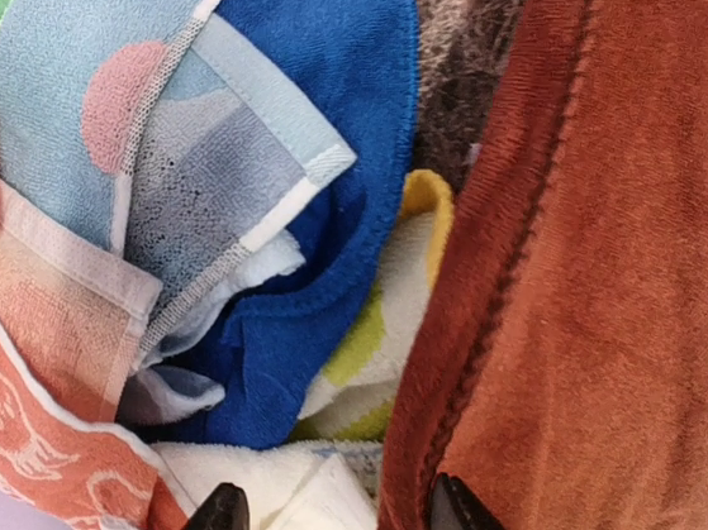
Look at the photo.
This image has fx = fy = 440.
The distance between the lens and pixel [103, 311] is 130 millimeters.
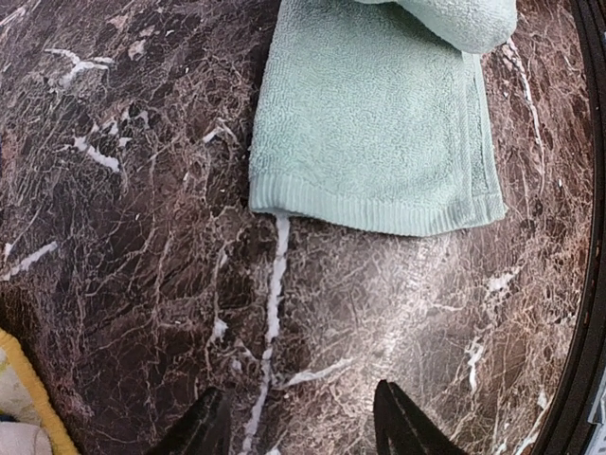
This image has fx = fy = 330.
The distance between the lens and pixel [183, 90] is 159 millimeters.
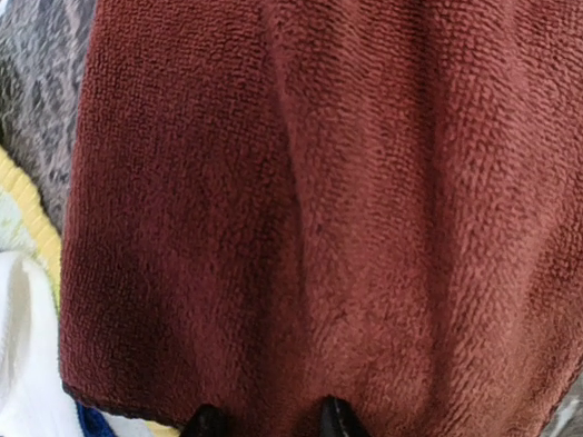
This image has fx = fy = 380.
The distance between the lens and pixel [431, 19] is 66 millimeters.
